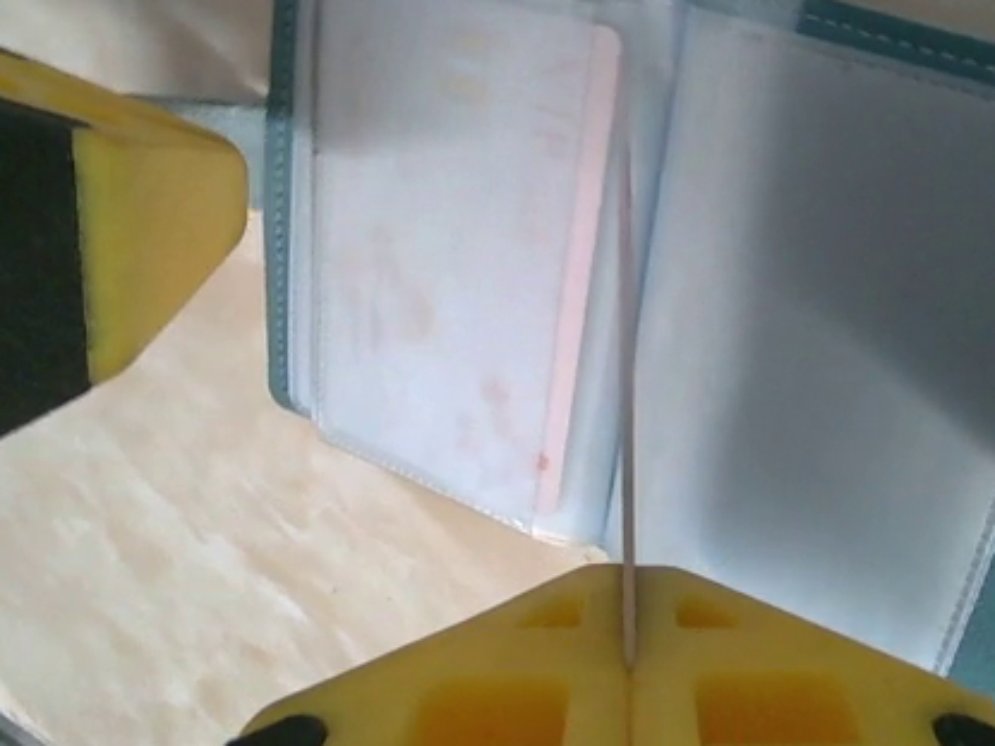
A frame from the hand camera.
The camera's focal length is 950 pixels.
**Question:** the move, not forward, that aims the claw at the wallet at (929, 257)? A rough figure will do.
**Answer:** Right: 37 mm, up: 22 mm.

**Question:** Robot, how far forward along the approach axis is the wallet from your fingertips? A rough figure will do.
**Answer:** 36 mm.

